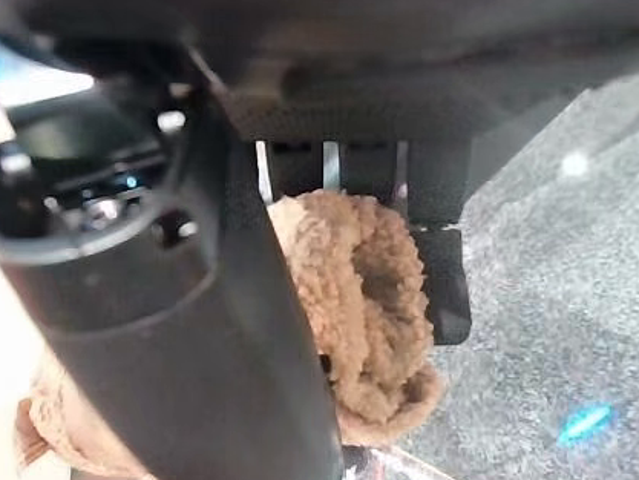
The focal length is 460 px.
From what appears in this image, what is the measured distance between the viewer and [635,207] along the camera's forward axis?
18.91 inches

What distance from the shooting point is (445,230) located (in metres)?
0.12

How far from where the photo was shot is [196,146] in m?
0.06

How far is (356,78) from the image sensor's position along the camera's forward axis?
0.06 metres

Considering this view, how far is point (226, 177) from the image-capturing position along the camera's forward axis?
0.219ft

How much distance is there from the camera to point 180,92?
63 millimetres

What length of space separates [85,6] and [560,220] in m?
0.57

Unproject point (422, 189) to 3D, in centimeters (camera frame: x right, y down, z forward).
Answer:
(2.5, -1.2, 11.2)

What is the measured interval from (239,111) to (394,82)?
0.03 meters

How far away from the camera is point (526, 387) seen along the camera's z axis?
0.50m

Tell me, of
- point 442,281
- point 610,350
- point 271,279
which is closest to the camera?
point 271,279

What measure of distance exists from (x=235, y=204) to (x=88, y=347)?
0.091ft

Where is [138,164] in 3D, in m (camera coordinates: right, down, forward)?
(-0.024, -0.010, 0.062)

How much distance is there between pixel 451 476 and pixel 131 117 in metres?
0.56

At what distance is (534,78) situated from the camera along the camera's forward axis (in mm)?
61

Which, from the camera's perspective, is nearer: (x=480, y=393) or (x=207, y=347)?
(x=207, y=347)

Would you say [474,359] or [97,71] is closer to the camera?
[97,71]
